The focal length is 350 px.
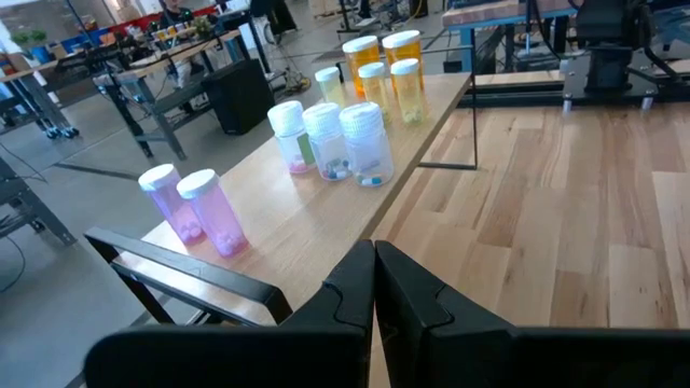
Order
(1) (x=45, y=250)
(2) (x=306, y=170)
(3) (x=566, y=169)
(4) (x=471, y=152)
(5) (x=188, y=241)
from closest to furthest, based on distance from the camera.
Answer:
1. (5) (x=188, y=241)
2. (2) (x=306, y=170)
3. (3) (x=566, y=169)
4. (4) (x=471, y=152)
5. (1) (x=45, y=250)

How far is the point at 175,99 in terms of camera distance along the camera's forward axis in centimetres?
299.8

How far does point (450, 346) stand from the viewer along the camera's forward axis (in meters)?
0.051

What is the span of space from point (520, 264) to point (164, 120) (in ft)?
10.392

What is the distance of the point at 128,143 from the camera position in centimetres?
373.4

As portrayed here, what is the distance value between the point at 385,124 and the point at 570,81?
0.459 meters

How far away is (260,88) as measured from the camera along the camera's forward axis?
10.920 feet

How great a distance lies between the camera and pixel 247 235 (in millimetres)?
272

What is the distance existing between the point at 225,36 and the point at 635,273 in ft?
11.919

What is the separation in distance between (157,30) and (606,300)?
3642mm

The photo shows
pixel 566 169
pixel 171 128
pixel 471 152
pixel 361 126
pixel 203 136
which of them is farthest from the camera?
pixel 203 136

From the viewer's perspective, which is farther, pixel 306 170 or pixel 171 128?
pixel 171 128

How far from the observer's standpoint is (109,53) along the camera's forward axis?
2842 millimetres

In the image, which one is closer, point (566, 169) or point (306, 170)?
point (306, 170)

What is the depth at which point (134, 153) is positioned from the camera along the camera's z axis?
343.1cm

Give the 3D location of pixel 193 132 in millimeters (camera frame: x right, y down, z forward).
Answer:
(-1580, -666, 3577)

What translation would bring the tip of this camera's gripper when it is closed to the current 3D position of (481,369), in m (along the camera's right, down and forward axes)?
(0.006, 0.002, -0.067)

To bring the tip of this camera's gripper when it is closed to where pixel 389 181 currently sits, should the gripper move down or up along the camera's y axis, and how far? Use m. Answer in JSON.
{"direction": "up", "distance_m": 0.031}

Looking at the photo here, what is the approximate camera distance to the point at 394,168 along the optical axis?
0.299m

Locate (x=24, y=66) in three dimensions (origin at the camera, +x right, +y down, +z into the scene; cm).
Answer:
(-330.6, -133.6, 354.2)

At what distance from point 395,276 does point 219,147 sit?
10.640 ft

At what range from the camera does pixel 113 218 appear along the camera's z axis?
2405mm

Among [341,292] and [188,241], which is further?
[188,241]

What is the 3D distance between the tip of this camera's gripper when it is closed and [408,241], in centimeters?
33.0

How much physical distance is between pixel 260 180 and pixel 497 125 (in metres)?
0.454

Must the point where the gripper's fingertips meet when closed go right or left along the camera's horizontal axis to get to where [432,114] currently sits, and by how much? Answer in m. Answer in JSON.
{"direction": "right", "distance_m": 0.080}

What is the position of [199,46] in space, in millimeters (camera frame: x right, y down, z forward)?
(-1291, -1315, 3042)
